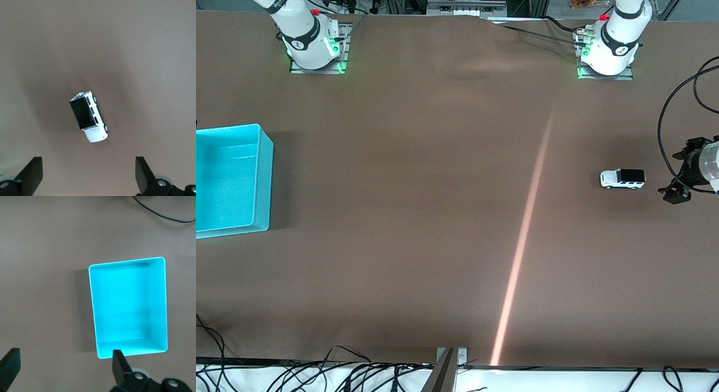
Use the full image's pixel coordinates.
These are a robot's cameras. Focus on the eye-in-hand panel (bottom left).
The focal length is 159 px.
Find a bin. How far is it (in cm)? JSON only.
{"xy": [158, 302], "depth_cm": 55.3}
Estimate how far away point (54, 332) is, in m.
0.63
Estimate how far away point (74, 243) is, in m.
0.58
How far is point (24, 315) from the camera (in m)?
0.62
